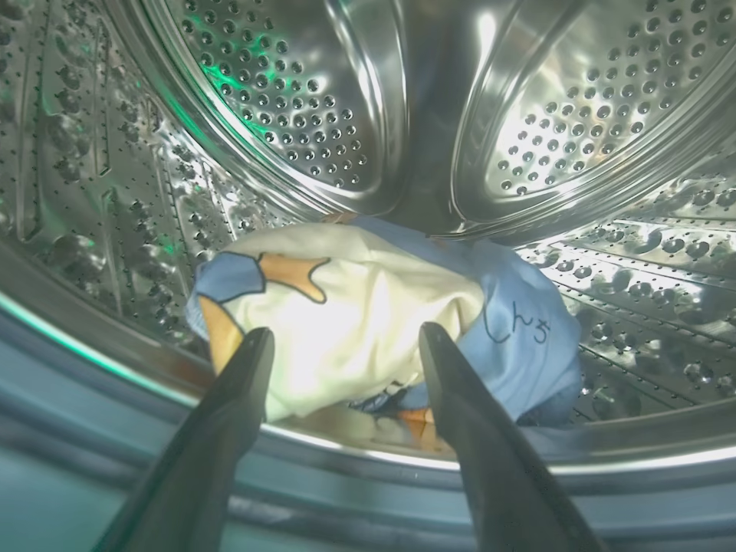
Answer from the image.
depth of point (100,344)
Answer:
Around 12.2cm
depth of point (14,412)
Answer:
Around 9.8cm
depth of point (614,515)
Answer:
Around 11.3cm
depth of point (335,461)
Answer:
Around 13.4cm
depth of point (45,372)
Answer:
Around 10.9cm
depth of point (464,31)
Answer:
Around 28.6cm
